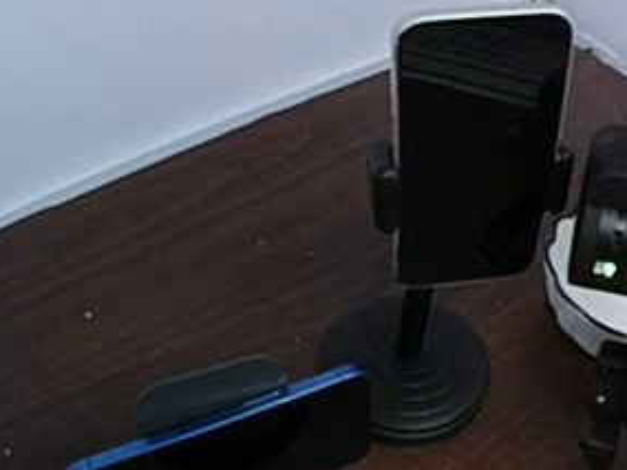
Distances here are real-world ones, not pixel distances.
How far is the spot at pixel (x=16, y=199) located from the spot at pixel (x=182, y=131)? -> 168 millimetres
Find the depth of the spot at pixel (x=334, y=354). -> 484 millimetres
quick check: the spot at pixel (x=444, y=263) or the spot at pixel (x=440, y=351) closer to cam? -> the spot at pixel (x=444, y=263)
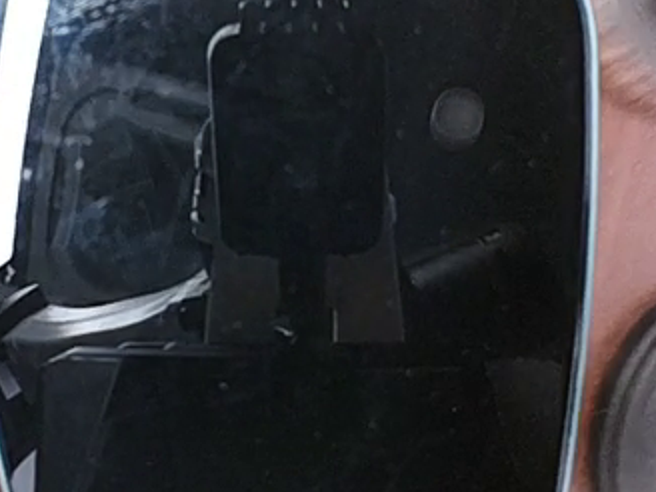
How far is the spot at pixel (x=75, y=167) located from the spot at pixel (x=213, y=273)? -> 19 millimetres
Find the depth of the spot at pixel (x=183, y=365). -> 73 millimetres
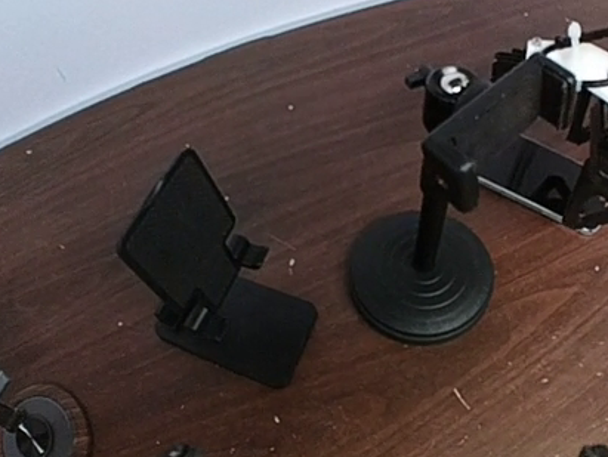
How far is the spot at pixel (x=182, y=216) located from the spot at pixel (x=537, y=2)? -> 579 millimetres
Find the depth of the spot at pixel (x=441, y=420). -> 318 millimetres
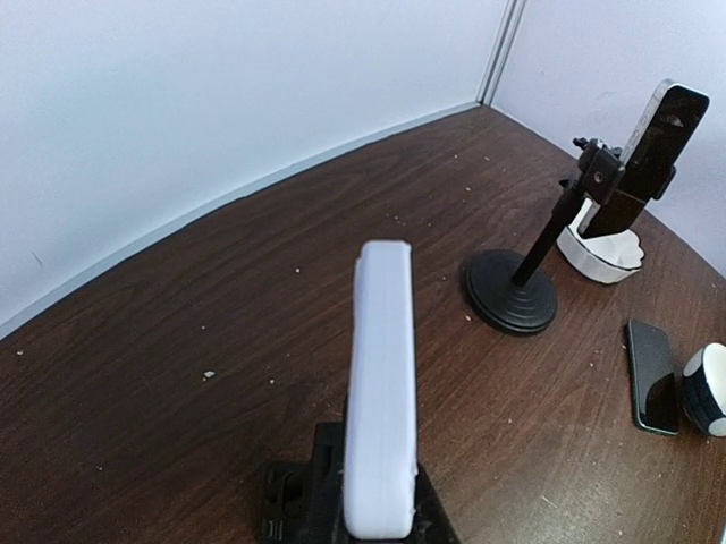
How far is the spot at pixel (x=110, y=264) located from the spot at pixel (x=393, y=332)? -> 400 millimetres
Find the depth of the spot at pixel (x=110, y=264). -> 350 millimetres
